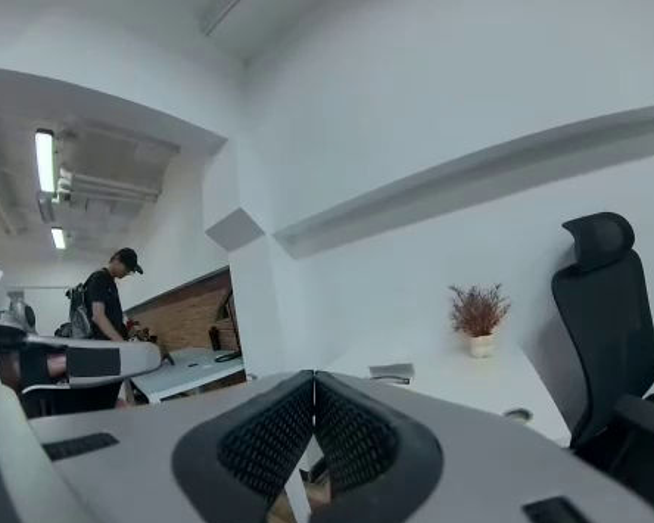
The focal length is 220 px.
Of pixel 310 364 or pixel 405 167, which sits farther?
pixel 310 364

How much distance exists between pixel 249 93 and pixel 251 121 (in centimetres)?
30.1

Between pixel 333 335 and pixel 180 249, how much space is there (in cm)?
178.0

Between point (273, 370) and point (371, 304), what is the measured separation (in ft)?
2.157

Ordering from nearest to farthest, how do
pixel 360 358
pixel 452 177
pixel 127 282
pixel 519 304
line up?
pixel 519 304 → pixel 452 177 → pixel 360 358 → pixel 127 282

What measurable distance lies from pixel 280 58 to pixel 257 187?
1019 mm

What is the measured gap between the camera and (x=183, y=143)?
114.8 cm

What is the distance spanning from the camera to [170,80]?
90.7cm

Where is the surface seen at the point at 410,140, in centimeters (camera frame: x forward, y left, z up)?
(79.8, -33.4, 48.2)

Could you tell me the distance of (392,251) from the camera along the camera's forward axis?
996mm

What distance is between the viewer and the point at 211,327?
5.806 ft

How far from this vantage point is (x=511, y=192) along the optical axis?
722 millimetres

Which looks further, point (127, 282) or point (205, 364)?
point (127, 282)

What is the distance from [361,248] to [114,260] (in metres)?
1.791

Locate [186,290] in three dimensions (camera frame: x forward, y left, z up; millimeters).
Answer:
(2182, 1540, -326)

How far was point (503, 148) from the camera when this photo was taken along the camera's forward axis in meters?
0.654

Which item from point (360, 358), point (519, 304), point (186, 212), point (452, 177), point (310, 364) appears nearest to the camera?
point (519, 304)

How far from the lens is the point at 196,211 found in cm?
180.3

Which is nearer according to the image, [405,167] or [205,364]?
[405,167]

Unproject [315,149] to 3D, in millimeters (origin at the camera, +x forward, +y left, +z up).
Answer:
(1042, 54, 561)

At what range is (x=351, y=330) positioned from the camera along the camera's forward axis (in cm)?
109.8

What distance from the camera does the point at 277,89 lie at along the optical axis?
3.995ft

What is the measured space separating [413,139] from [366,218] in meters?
0.422
